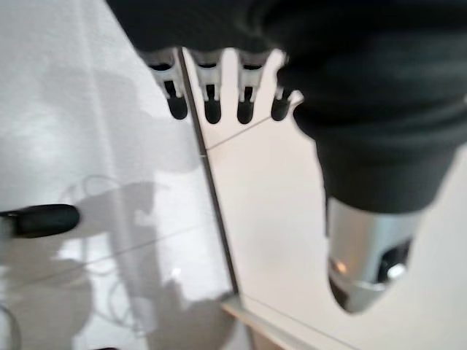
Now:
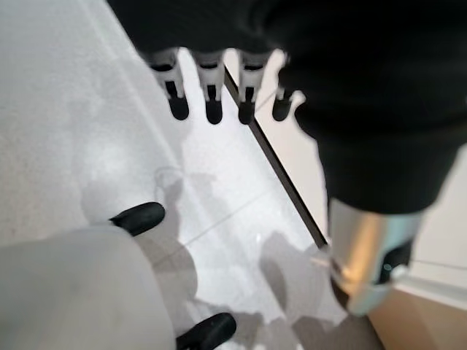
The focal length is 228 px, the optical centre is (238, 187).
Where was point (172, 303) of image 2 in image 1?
[49, 326]
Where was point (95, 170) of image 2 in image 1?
[14, 151]
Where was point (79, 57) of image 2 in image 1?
[49, 36]
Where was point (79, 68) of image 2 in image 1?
[43, 46]
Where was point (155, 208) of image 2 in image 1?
[70, 213]
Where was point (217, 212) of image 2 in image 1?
[140, 234]
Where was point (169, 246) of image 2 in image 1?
[70, 259]
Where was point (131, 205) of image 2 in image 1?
[43, 202]
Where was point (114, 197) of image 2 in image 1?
[25, 187]
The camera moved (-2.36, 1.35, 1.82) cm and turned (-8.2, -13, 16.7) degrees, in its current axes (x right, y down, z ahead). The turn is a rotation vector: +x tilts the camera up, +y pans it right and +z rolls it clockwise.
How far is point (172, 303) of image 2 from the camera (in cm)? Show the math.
Match in image 1: (49, 326)
Lens distortion: small
Without the rotation = (49, 326) rotated by (8.2, 13, -16.7) degrees = (166, 303)
Shift in x = 166 − 172 = -6 px, too small to triangulate
Depth ≈ 58.9 cm
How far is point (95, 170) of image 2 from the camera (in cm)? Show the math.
Match in image 1: (14, 151)
Lens distortion: small
Without the rotation = (14, 151) rotated by (8.2, 13, -16.7) degrees = (91, 176)
Shift in y = 176 − 170 = 6 px, too small to triangulate
Depth ≈ 58.1 cm
